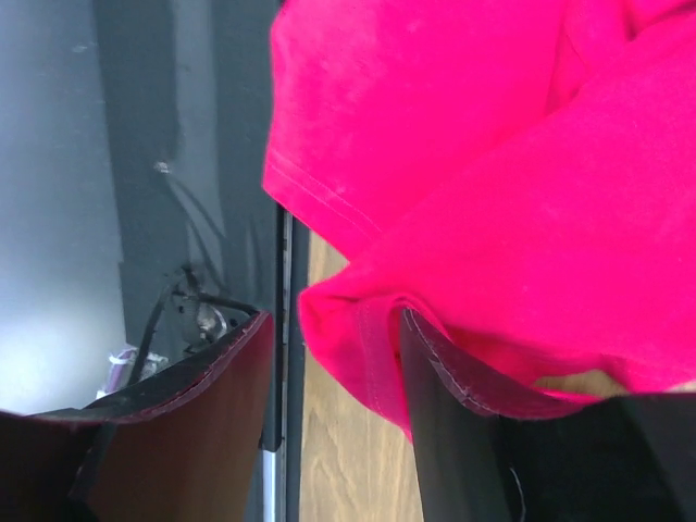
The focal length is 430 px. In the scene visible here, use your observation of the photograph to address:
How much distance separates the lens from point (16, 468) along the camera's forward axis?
0.04m

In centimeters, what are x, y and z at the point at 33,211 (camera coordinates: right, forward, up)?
(-23.6, 31.6, 3.9)

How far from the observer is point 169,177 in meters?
0.26

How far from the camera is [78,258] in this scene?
315mm

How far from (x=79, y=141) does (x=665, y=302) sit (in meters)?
0.33

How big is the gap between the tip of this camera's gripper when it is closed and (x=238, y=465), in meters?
0.06

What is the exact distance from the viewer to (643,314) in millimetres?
160

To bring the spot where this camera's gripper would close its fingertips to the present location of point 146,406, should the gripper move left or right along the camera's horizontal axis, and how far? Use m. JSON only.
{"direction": "left", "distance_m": 0.028}

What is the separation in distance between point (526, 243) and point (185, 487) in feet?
0.45

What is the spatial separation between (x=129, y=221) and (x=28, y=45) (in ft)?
0.41

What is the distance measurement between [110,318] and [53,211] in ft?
0.29

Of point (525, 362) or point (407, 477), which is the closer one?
point (525, 362)

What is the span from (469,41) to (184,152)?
0.17 metres

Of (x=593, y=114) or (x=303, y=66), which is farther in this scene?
(x=303, y=66)

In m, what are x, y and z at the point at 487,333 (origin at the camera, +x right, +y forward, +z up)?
(0.056, 0.175, -0.028)

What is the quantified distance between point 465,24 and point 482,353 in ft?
0.47

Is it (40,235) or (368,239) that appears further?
(40,235)

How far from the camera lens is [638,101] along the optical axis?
0.14 metres

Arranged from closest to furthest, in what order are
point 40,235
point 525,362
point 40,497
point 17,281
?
point 40,497 → point 525,362 → point 40,235 → point 17,281

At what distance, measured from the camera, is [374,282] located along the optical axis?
18.1 cm

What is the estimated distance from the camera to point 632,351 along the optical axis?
0.534 feet

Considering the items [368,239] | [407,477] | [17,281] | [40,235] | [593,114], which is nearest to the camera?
[593,114]

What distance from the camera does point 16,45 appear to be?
27.5cm

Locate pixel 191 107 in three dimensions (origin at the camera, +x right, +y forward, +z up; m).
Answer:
(-0.090, 0.243, 0.089)

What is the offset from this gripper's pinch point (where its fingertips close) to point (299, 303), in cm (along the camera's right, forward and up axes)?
(-1.7, 4.4, 0.1)

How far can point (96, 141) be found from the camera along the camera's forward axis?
275 mm

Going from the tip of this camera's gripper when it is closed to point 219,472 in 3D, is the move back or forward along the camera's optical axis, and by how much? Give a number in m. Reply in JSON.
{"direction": "back", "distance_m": 0.064}
